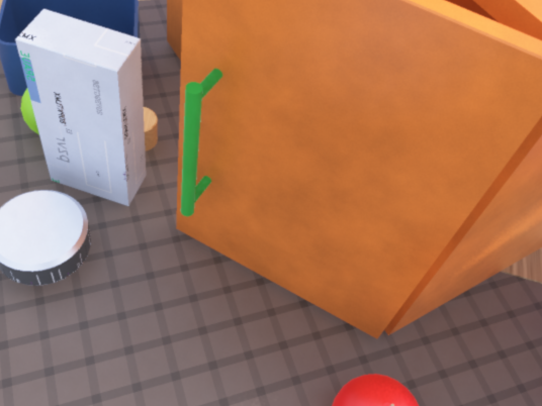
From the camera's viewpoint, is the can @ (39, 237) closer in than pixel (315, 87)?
No
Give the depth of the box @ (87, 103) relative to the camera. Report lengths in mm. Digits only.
477
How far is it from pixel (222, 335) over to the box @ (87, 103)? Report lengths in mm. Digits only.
230
